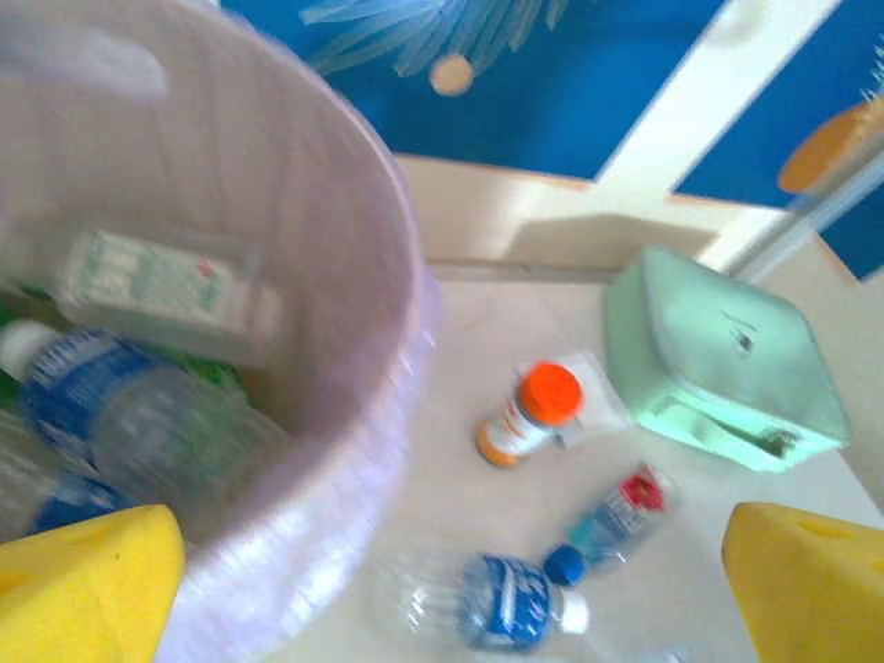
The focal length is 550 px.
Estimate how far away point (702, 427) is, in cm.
57.8
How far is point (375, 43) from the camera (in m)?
0.419
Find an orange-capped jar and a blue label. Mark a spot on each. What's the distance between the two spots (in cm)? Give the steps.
Orange-capped jar: at (544, 401), depth ≈ 43.3 cm
Blue label: at (75, 376), depth ≈ 24.8 cm
Offset across the image ≈ 25.3 cm
Depth offset = 43.3 - 24.8 = 18.5 cm
Straight-line distance = √(offset across the image² + depth offset²) = √(25.3² + 18.5²) = 31.3 cm
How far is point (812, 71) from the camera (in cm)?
58.0
